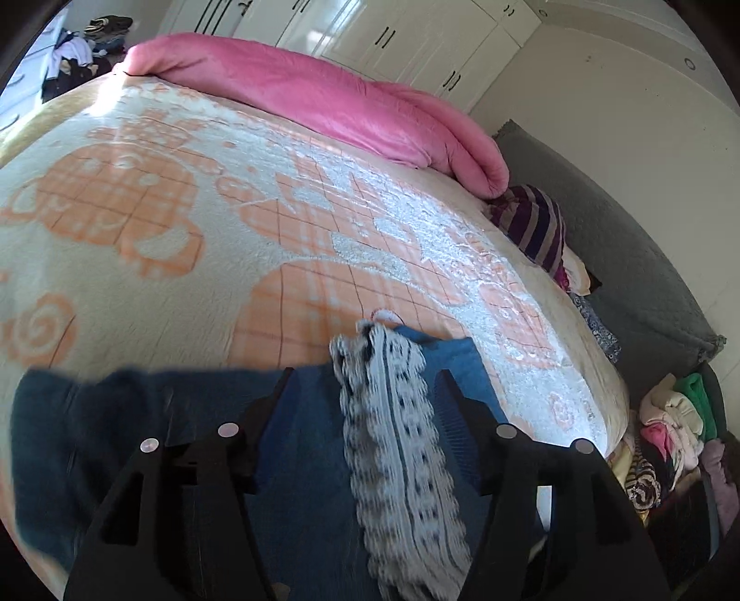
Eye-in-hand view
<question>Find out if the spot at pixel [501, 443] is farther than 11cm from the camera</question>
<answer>No</answer>
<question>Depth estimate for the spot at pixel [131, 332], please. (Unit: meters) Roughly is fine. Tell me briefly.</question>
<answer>The spot at pixel [131, 332] sits 0.13m from the camera.</answer>
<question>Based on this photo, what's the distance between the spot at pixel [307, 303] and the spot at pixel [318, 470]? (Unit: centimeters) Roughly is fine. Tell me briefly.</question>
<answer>The distance from the spot at pixel [307, 303] to the spot at pixel [318, 470] is 13cm.</answer>
